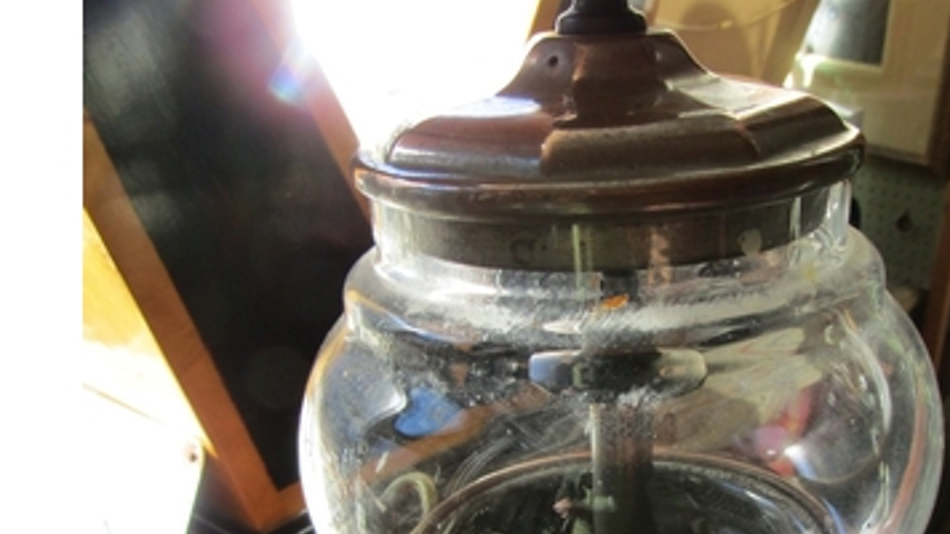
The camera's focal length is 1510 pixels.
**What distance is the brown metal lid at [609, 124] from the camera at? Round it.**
37 centimeters

